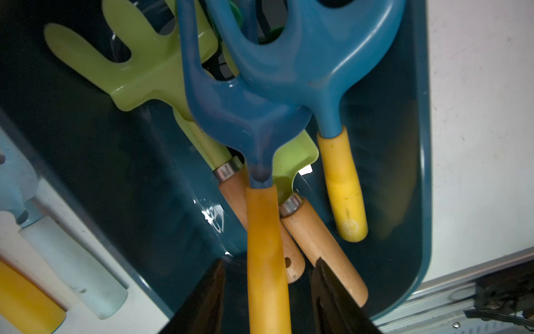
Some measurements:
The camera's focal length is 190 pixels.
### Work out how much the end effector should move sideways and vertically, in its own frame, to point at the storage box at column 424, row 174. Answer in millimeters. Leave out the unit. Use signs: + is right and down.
[79, -42]

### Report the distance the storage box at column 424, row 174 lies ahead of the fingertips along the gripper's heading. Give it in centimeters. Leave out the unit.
1.9

